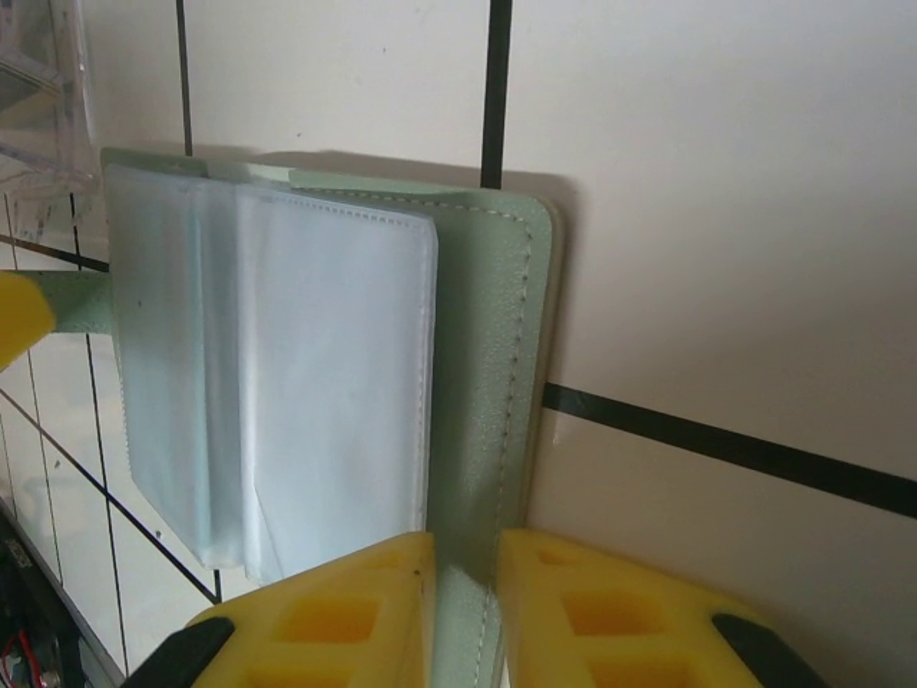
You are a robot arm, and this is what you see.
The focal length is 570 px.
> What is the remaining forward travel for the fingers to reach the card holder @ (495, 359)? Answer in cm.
Close to 0.7 cm.
